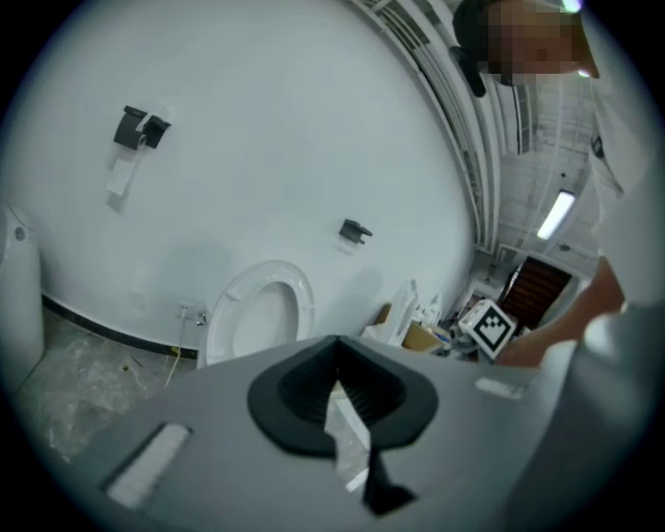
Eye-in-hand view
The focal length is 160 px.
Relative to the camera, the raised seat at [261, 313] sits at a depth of 19.3 in.
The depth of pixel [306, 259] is 34.2 in.
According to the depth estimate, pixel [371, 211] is 39.8 in from the camera.
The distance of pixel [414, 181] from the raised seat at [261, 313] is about 56.0 in.
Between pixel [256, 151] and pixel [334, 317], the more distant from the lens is pixel [334, 317].
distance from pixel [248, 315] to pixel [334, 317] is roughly 31.8 in
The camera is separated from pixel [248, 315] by 18.2 in.
